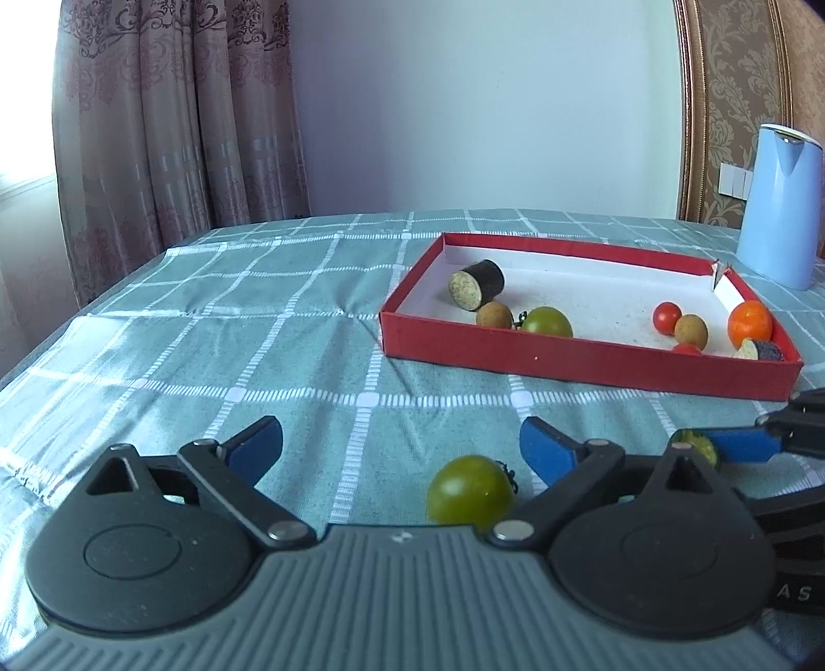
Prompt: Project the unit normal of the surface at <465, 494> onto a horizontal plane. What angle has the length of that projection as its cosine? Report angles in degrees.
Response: 54

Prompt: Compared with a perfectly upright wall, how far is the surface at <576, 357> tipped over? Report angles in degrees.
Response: 7

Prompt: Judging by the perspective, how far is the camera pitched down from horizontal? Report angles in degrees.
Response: 31

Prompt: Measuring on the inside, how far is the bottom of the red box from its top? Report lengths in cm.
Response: 3.2

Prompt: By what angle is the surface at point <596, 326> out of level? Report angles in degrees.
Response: 0

